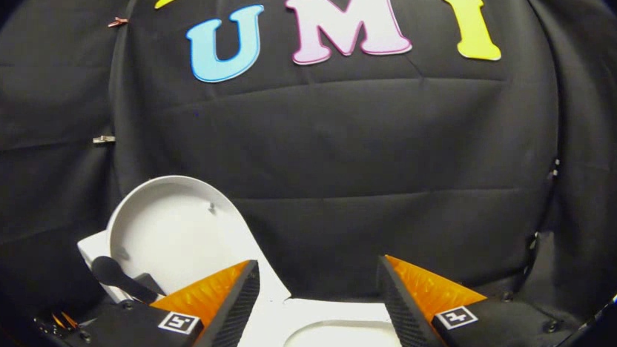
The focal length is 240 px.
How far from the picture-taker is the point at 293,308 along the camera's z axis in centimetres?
43.9

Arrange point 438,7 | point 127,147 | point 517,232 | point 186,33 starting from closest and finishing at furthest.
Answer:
point 438,7, point 517,232, point 186,33, point 127,147

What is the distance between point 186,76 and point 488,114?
102.4cm

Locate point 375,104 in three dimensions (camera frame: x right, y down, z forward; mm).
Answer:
(186, -220, 632)

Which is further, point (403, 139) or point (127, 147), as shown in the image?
point (127, 147)

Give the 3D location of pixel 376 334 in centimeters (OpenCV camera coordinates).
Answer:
(12.9, 36.8, 36.6)

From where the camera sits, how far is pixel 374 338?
0.363 metres

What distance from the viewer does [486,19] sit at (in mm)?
466

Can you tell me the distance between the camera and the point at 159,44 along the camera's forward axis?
75.2 centimetres

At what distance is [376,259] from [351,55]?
723 millimetres

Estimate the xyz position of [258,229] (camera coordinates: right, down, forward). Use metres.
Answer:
(-0.169, 0.217, 0.789)

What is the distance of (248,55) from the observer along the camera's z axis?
2.252 ft

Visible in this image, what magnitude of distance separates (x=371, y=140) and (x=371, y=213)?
247 mm

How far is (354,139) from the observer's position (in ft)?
2.181

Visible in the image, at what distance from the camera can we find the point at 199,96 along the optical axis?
0.752 meters

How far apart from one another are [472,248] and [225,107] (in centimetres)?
98.0

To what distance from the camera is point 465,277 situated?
0.660 metres

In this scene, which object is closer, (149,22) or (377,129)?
(377,129)

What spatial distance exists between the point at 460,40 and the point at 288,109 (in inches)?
23.51

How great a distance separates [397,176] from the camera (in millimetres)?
657

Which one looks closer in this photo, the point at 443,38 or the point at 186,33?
the point at 443,38

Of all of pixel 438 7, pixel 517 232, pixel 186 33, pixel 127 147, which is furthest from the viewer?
pixel 127 147

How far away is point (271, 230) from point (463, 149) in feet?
2.187
